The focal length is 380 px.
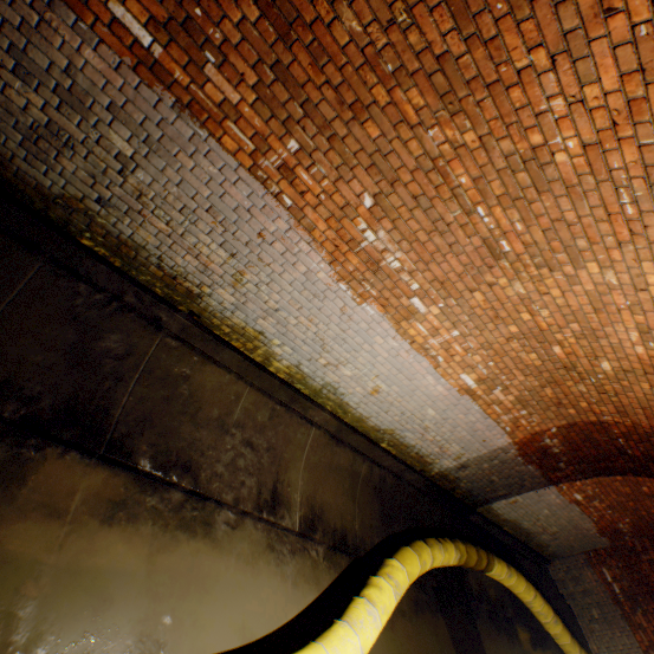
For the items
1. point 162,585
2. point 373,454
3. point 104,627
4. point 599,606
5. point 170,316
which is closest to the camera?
point 104,627

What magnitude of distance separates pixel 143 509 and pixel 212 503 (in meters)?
0.78

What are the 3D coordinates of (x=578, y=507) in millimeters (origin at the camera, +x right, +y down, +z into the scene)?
(5340, 3846, 8383)

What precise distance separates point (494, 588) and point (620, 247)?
8.19 m

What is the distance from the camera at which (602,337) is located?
4.12 meters

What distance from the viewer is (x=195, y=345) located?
14.1ft

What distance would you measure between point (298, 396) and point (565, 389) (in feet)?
11.7

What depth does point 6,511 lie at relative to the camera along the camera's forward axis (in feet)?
8.53

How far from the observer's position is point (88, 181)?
3085mm

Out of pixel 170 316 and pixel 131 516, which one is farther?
pixel 170 316

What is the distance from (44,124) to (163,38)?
1.18m

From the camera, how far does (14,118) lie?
2.73 meters

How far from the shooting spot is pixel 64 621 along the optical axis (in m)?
2.56

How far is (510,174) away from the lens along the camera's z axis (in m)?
2.89

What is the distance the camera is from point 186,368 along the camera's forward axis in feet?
13.6

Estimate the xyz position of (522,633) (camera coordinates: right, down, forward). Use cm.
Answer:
(422, 666, 856)

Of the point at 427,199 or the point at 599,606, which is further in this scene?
the point at 599,606

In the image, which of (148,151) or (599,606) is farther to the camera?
(599,606)

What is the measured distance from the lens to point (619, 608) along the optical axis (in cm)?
992

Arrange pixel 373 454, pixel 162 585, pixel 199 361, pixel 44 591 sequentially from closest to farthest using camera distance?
pixel 44 591
pixel 162 585
pixel 199 361
pixel 373 454

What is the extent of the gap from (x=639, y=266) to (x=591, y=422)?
11.8 feet

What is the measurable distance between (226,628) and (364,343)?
10.2 ft

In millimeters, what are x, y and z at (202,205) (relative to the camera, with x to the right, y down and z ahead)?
(-1108, -1083, 3298)
